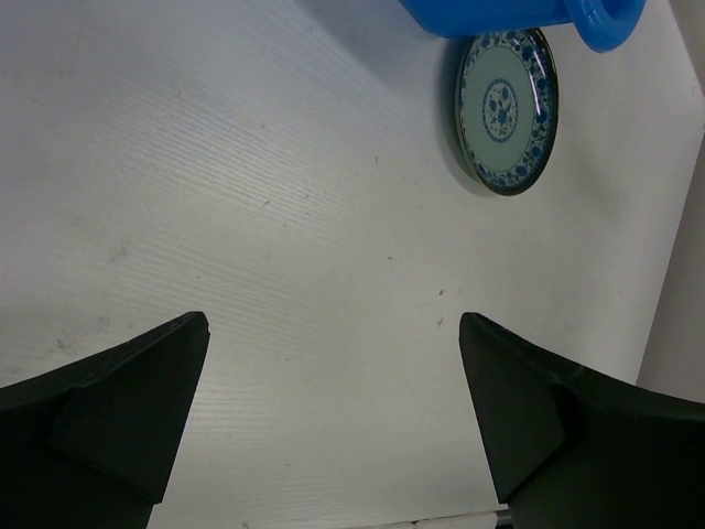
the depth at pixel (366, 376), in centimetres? 32.2
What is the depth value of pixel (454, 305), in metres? 0.376
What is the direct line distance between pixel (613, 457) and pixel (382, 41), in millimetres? 291
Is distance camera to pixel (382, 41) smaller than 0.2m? No
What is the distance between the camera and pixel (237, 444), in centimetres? 26.3
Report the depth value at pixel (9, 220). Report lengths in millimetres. 180
